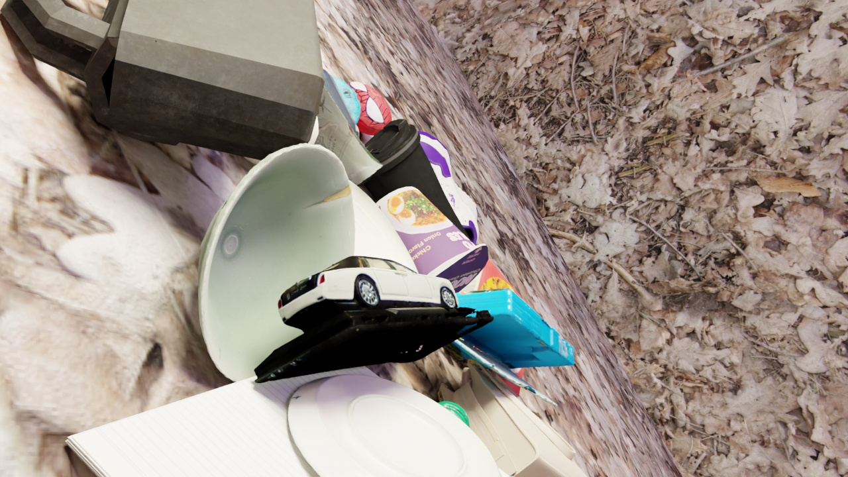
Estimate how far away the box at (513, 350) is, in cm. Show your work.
Opposite edges: (458, 303), (574, 364)
True size ≈ 14.8 cm
Size in the image = √((574 − 458)² + (364 − 303)²) = 131 px
Focal length ≈ 610 px
Depth = focal length × true size ÷ size in the image = 610 × 14.8 ÷ 131 = 68.9 cm
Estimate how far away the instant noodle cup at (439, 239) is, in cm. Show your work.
Opposite edges: (380, 199), (476, 278)
True size ≈ 14.8 cm
Size in the image = √((476 − 380)² + (278 − 199)²) = 124 px
Depth = focal length × true size ÷ size in the image = 610 × 14.8 ÷ 124 = 72.8 cm
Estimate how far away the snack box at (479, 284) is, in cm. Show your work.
Opposite edges: (467, 285), (519, 395)
True size ≈ 16.8 cm
Size in the image = √((519 − 467)² + (395 − 285)²) = 122 px
Depth = focal length × true size ÷ size in the image = 610 × 16.8 ÷ 122 = 84.0 cm
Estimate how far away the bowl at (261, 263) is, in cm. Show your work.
Opposite edges: (337, 157), (208, 353)
True size ≈ 16.7 cm
Size in the image = √((337 − 208)² + (353 − 157)²) = 235 px
Depth = focal length × true size ÷ size in the image = 610 × 16.7 ÷ 235 = 43.3 cm
